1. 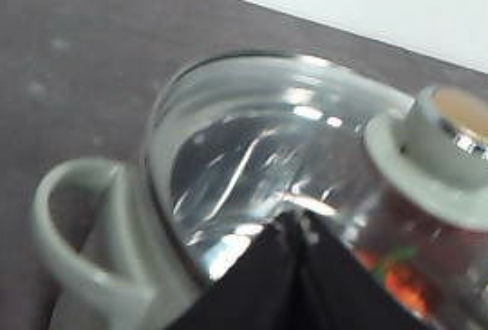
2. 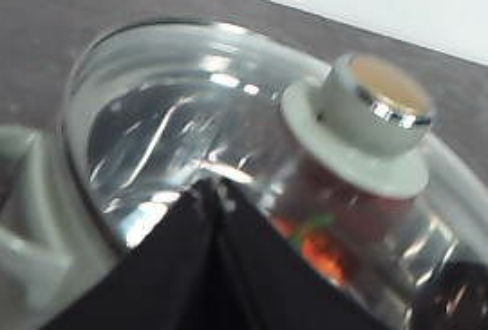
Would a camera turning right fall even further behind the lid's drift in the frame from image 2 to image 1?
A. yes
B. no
B
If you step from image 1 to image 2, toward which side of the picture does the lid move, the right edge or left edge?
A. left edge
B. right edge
A
